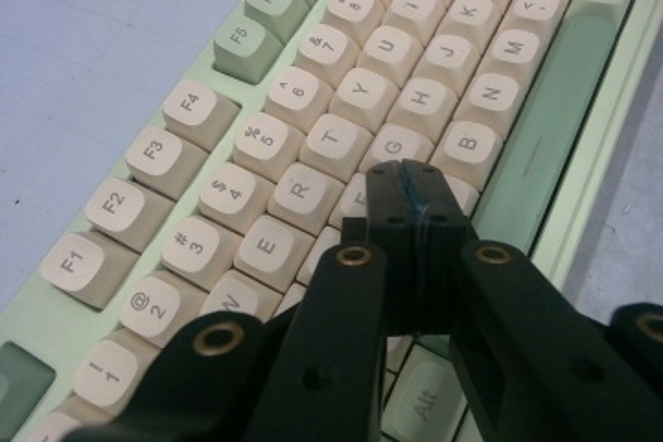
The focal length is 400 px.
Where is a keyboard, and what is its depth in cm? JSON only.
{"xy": [266, 139], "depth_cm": 12.0}
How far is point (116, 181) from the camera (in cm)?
11.6
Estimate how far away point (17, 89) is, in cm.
19.4
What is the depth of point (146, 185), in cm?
12.2
